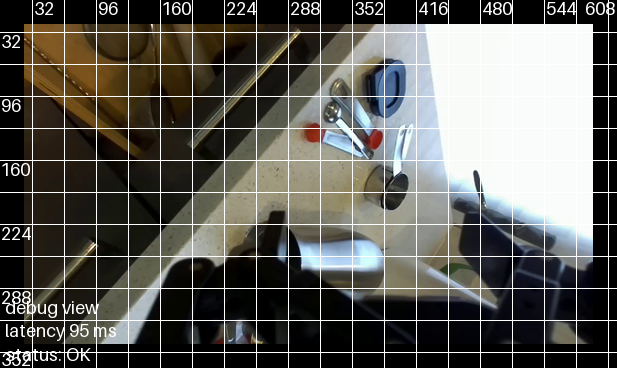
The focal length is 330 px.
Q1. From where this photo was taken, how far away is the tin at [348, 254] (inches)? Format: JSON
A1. {"estimate_in": 13.1}

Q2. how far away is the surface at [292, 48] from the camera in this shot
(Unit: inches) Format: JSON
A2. {"estimate_in": 13.9}

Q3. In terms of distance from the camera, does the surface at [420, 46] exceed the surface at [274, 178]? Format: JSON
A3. {"estimate": true}

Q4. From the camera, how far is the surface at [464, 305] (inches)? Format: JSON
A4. {"estimate_in": 3.6}

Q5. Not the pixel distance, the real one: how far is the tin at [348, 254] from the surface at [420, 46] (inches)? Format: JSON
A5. {"estimate_in": 10.4}

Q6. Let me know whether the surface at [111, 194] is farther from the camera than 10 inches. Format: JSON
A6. {"estimate": true}

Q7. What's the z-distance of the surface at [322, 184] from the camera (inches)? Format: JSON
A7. {"estimate_in": 14.4}

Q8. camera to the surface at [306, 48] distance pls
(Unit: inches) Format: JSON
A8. {"estimate_in": 14.0}

